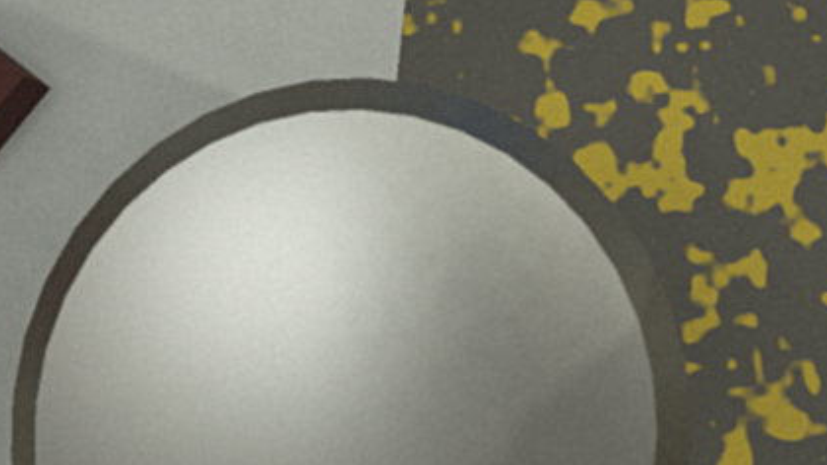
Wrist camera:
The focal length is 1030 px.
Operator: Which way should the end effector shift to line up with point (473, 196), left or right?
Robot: right
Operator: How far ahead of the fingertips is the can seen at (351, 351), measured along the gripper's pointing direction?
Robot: 9 mm
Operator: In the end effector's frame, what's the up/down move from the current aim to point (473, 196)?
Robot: up by 10 mm
